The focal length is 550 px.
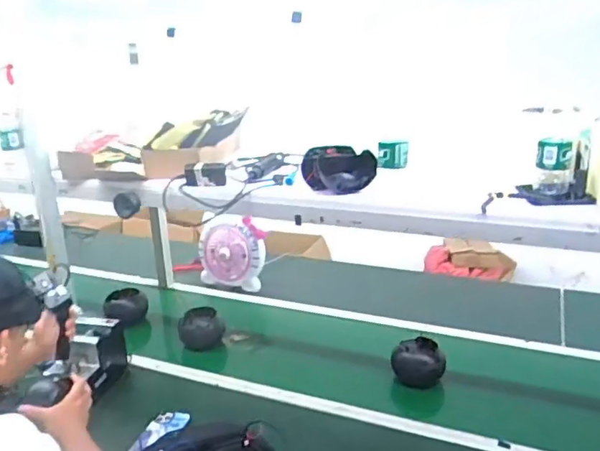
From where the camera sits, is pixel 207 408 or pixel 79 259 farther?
pixel 79 259

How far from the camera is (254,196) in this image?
1208 mm

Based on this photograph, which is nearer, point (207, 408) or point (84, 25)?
point (207, 408)

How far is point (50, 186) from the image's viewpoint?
1.421 m

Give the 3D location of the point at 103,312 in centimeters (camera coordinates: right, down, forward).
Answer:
(-58.7, 26.1, 165.1)

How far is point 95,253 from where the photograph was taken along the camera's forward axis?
8.382ft

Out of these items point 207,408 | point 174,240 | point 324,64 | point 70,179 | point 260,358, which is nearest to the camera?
point 207,408

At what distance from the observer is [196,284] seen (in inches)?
74.62

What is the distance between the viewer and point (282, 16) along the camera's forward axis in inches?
60.85

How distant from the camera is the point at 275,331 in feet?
6.322

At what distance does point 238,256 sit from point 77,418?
78.3 cm

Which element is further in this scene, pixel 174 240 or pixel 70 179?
pixel 174 240

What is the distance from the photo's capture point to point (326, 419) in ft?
3.821

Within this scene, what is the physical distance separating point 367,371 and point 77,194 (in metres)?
1.039

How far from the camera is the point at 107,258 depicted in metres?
2.569

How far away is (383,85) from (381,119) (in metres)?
0.095

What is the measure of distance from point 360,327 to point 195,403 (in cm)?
65.0

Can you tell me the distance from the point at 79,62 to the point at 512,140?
1.267 m

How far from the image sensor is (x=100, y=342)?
132.3 centimetres

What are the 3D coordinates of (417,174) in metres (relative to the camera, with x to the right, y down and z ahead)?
(0.293, -0.126, 1.378)

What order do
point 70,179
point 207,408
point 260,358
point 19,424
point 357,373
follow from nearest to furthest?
1. point 19,424
2. point 207,408
3. point 70,179
4. point 357,373
5. point 260,358

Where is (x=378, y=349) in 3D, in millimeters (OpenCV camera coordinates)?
(249, 393, 1751)

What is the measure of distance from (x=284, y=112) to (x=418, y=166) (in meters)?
0.453
